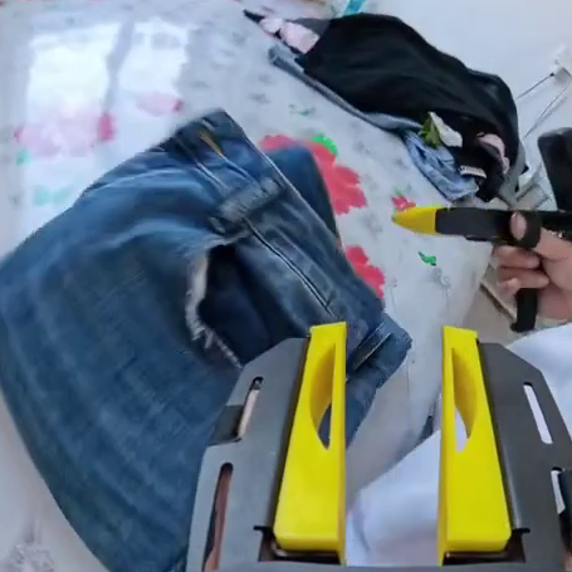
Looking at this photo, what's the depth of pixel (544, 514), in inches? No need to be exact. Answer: 2 inches.
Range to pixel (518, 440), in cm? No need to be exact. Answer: 6 centimetres.
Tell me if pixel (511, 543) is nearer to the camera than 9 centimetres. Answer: Yes.
